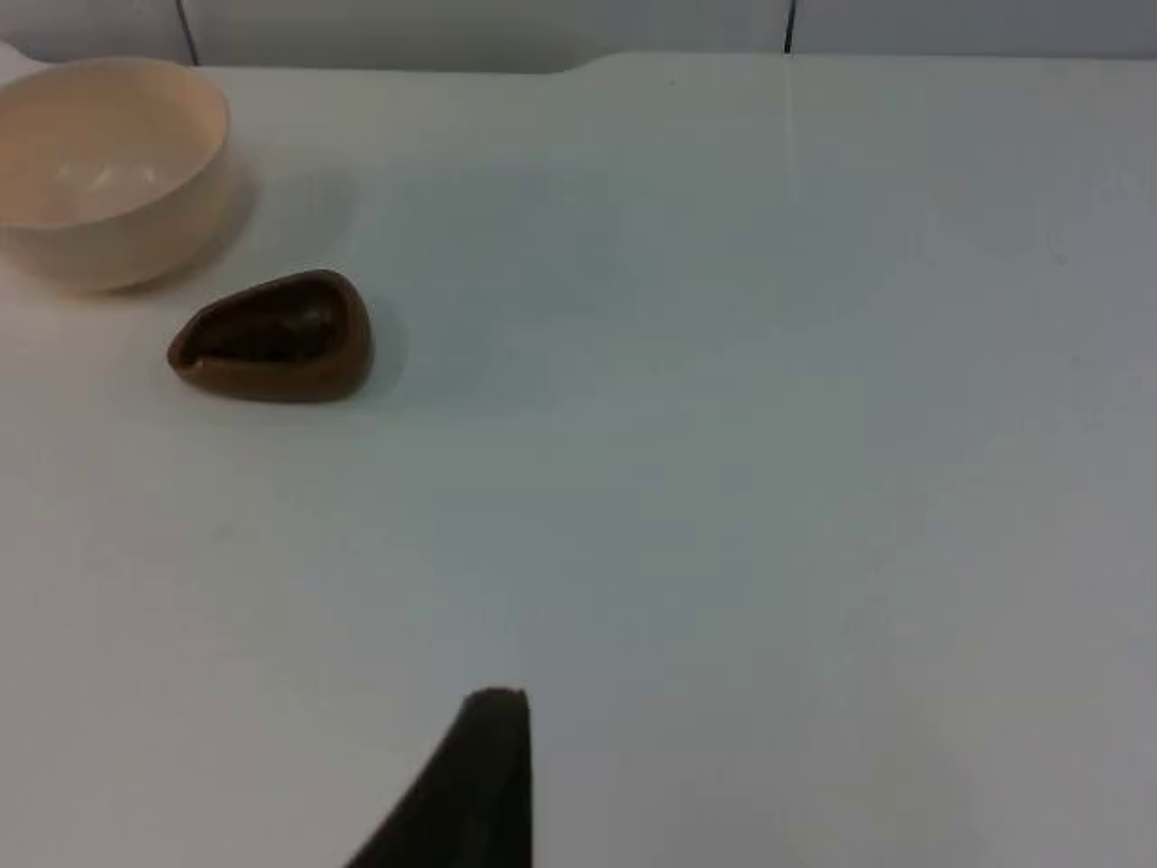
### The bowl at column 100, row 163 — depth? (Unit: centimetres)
Roughly 62.6 cm.

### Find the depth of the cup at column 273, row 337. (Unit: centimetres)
Roughly 53.4 cm from the viewpoint.

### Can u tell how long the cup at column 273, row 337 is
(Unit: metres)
I'd guess 0.092 m.

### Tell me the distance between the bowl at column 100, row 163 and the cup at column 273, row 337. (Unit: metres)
Straight line: 0.187 m.

